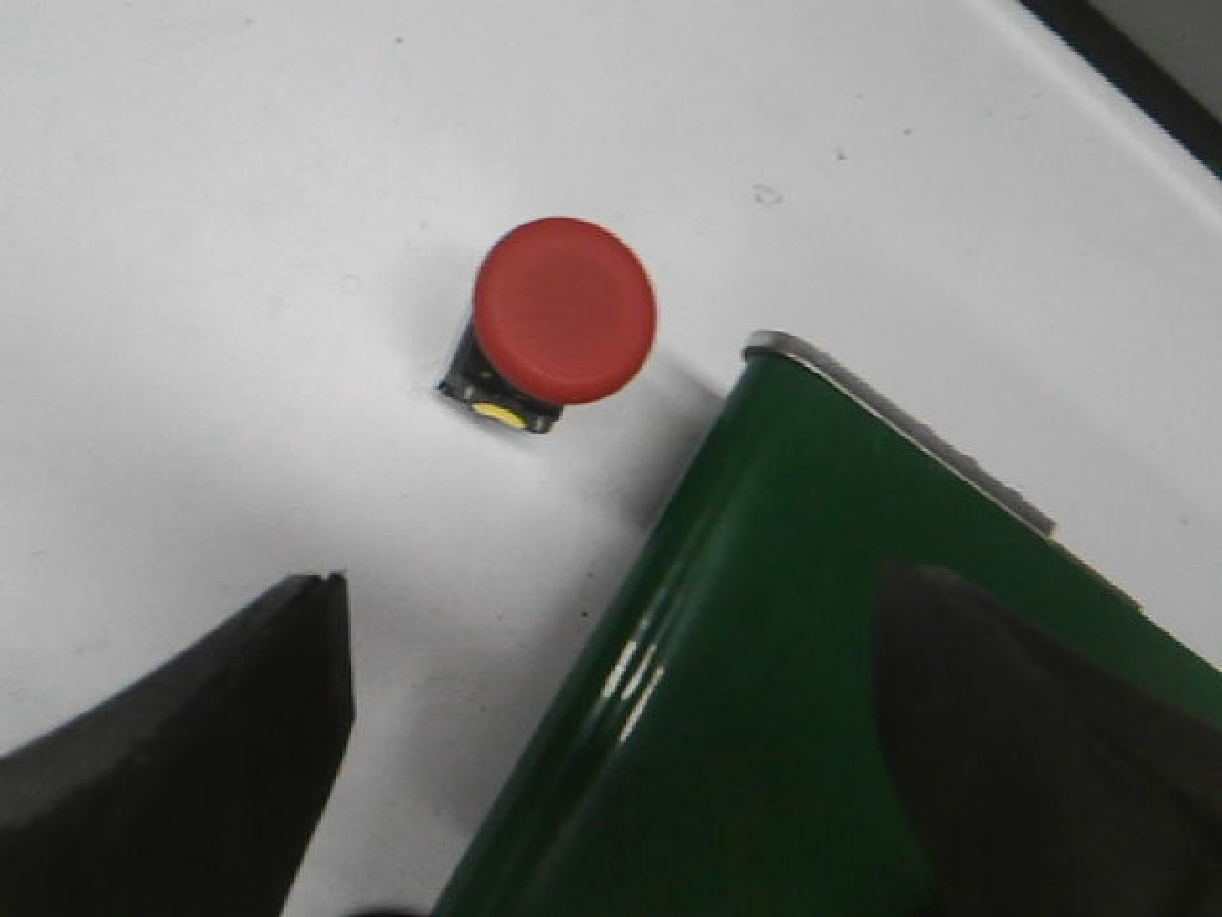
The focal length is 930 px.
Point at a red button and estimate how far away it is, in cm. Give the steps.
Location: (566, 314)
Edge pixels: (565, 218), (565, 404)
Apparent size = 404 - 218 = 186 px
Real size ≈ 3.8 cm
Depth = focal length · real size / apparent size = 930 · 3.8 / 186 = 19.0 cm
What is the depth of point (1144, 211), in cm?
33.3
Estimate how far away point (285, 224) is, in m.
0.248
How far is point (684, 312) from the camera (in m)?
0.278
